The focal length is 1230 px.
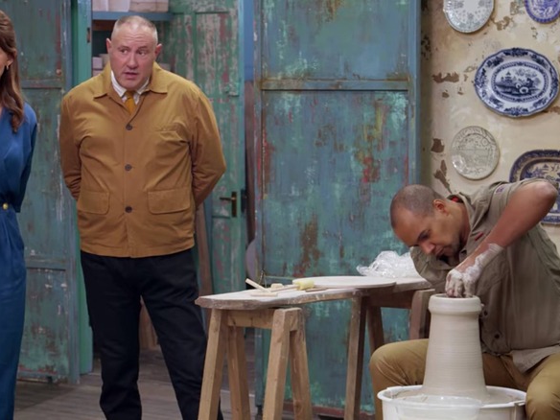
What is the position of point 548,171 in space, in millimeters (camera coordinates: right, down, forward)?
(1102, -160, 5095)

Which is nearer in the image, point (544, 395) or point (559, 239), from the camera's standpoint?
point (544, 395)

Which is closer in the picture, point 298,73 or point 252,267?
point 298,73

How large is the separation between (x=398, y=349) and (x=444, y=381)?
1.53 ft

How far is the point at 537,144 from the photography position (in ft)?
16.8

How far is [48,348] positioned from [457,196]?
3104mm

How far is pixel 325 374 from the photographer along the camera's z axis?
18.4 feet

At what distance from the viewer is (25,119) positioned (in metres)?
4.55

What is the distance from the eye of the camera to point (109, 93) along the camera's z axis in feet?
15.4

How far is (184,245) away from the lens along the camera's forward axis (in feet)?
15.5

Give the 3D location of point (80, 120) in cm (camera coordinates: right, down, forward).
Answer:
(-77, -35, 476)

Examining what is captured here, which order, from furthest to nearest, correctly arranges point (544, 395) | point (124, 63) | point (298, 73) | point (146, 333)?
point (146, 333)
point (298, 73)
point (124, 63)
point (544, 395)

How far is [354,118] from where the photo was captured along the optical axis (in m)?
5.41

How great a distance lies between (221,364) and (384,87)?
1630 millimetres

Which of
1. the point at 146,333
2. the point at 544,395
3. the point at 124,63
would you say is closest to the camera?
the point at 544,395

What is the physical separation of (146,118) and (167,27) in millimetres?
2885

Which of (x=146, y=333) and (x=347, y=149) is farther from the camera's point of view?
(x=146, y=333)

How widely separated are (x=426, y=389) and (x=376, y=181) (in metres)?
1.68

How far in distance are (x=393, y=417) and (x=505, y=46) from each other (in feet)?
6.77

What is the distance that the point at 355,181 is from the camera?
5431 mm

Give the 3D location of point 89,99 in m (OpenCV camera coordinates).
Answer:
(-0.74, -0.43, 4.75)

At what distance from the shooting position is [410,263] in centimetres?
484

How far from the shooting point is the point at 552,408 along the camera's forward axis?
3683mm
